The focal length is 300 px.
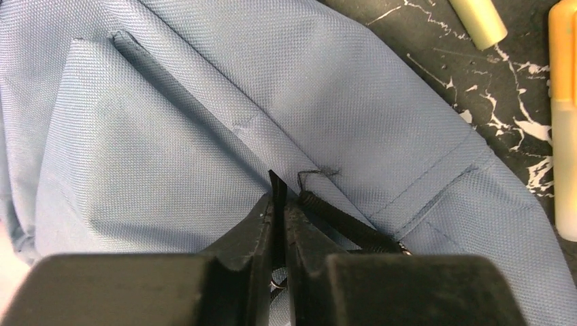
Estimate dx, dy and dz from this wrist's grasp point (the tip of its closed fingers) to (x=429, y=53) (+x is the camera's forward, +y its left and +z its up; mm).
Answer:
(1, -78, 75)

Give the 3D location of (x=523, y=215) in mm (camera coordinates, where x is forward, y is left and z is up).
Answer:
(115, -95, -20)

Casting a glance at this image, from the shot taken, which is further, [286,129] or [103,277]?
[286,129]

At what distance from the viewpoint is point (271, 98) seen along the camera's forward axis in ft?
0.39

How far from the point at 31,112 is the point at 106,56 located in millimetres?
83

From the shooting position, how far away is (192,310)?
0.101 feet

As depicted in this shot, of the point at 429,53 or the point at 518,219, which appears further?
the point at 429,53

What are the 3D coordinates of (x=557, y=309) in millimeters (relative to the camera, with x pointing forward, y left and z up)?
(107, -101, -53)

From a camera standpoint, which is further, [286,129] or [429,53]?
[429,53]

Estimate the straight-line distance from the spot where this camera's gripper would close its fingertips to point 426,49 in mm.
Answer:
108

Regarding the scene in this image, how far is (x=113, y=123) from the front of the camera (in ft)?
0.41

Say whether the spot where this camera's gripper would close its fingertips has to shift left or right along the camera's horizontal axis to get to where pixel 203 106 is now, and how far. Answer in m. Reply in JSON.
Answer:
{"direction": "left", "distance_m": 0.034}

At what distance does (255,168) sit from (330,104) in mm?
49

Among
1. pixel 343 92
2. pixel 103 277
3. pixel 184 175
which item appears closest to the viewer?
pixel 103 277

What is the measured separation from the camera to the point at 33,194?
0.701 ft

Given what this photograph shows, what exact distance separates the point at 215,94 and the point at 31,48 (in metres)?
0.10

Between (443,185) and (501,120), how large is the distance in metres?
0.07

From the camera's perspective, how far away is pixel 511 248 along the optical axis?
112 mm

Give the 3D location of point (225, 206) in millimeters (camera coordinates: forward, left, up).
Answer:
(142, 28, -19)

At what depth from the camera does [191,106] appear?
0.13 metres

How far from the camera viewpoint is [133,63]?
12.7 cm

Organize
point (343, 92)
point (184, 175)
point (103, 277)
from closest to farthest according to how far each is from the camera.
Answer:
point (103, 277), point (343, 92), point (184, 175)

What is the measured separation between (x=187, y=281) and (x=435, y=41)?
0.16m

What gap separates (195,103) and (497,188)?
13.2 cm

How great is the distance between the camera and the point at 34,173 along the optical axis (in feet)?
0.66

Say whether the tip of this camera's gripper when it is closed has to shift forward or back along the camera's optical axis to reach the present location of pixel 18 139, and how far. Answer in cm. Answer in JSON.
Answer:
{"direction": "forward", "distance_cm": 2.9}

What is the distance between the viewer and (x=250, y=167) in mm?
142
